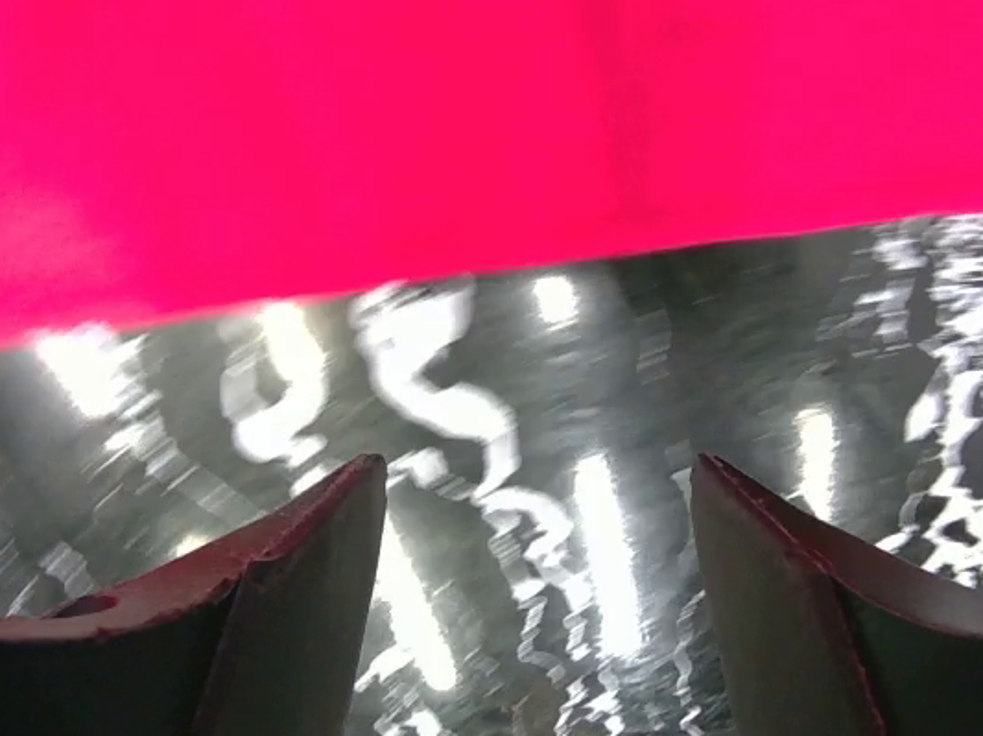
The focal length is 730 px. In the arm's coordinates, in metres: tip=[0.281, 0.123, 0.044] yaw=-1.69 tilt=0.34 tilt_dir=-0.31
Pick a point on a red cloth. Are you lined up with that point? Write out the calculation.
Red cloth: pixel (207, 118)
Where the gripper would land: (527, 382)
Error right in the picture ≈ -0.061 m
Error up in the picture ≈ 0.065 m
Picture right, in the arm's axes = (cos(yaw), sin(yaw)) = (cos(-1.69), sin(-1.69)) = (-0.119, -0.993)
Picture up, in the arm's axes = (-sin(yaw), cos(yaw)) = (0.993, -0.119)
Move = error right × picture right + error up × picture up = -0.061 × (-0.119, -0.993) + 0.065 × (0.993, -0.119) = (0.072, 0.053) m
Goal = tip + move = (0.281, 0.123) + (0.072, 0.053) = (0.353, 0.176) m
Distance to move = √(0.072² + 0.053²) = 0.089 m
Lined up (within 0.02 m)? 0.089 ≥ 0.02, so no
